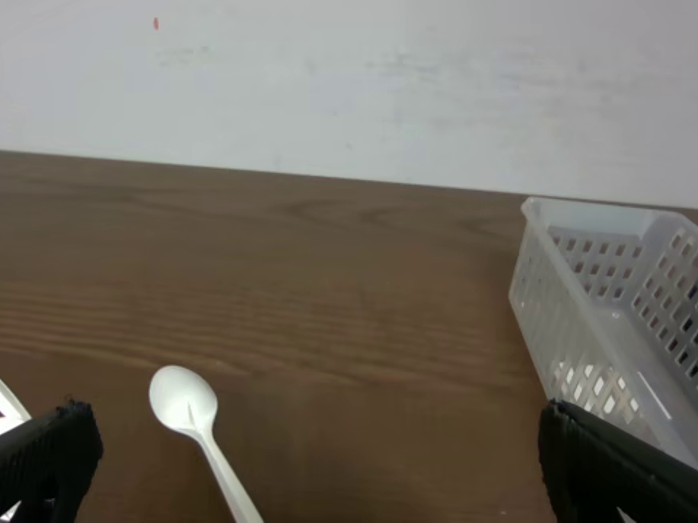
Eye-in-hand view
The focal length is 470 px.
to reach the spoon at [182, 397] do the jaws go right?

no

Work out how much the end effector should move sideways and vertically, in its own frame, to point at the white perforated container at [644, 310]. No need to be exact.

27 cm to the right / 13 cm down

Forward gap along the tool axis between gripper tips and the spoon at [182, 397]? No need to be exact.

15 cm

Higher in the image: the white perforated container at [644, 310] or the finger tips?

the white perforated container at [644, 310]

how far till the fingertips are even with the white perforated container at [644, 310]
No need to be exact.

26 cm

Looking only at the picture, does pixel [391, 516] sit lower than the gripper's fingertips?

yes

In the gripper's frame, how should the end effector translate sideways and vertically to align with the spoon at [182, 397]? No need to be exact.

8 cm to the left / 13 cm down

